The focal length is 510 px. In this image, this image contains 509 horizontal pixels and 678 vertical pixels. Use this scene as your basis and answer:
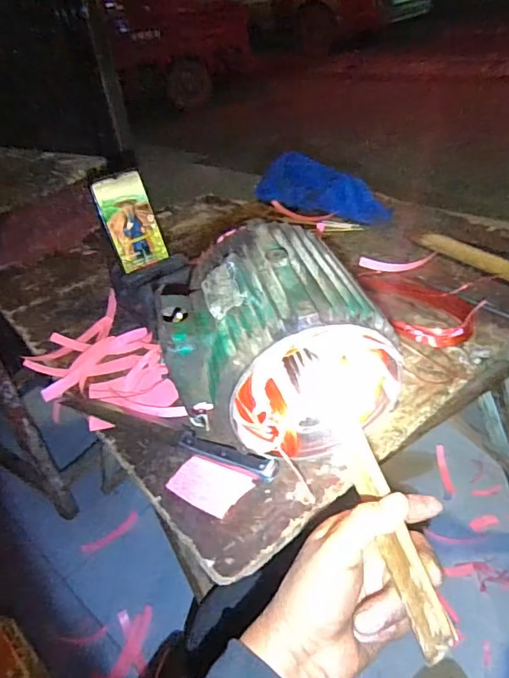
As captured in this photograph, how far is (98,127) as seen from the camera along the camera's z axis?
136.4 centimetres

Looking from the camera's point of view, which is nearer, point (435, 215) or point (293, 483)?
point (293, 483)

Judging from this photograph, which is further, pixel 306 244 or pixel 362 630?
pixel 306 244

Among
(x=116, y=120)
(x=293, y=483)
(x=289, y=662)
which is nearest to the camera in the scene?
(x=289, y=662)

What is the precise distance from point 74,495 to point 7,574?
0.717 ft

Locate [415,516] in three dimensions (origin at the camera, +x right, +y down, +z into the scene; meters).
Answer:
(0.125, 0.139, 0.398)

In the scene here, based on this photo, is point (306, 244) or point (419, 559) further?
point (306, 244)

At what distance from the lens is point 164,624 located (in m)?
1.015

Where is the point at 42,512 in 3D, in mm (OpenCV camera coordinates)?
(-509, 417, 1219)

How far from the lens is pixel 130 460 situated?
559 millimetres

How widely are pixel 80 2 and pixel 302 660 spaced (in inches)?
56.39

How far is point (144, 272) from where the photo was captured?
728 millimetres

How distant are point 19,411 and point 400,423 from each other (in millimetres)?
804

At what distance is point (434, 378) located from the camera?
23.78 inches

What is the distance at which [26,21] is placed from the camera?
3.987ft

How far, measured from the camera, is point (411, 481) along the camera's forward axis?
4.080 feet

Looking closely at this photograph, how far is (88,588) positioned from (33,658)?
22.17 inches

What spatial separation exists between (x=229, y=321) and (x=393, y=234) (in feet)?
1.768

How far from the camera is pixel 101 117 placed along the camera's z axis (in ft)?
4.462

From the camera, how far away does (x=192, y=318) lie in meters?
0.496

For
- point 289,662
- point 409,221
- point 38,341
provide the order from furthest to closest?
point 409,221 > point 38,341 > point 289,662

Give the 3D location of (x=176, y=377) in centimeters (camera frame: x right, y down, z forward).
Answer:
(-7.5, 3.7, 48.8)

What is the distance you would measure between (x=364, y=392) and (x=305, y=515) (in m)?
0.144
